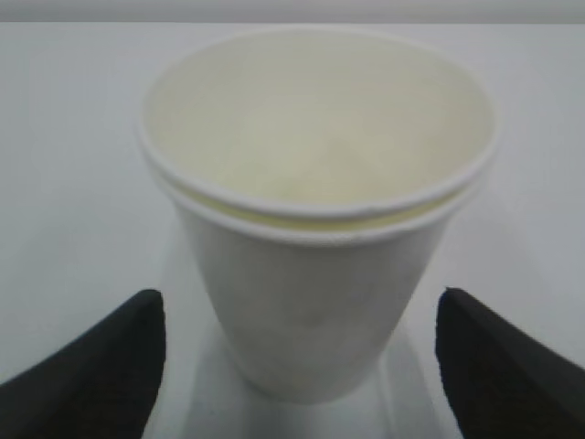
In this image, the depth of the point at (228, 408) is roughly 126 millimetres.
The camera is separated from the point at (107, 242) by 173 millimetres.
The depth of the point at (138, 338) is 102 millimetres.
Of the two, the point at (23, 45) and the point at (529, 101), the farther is the point at (23, 45).
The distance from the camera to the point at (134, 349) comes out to 101 millimetres.
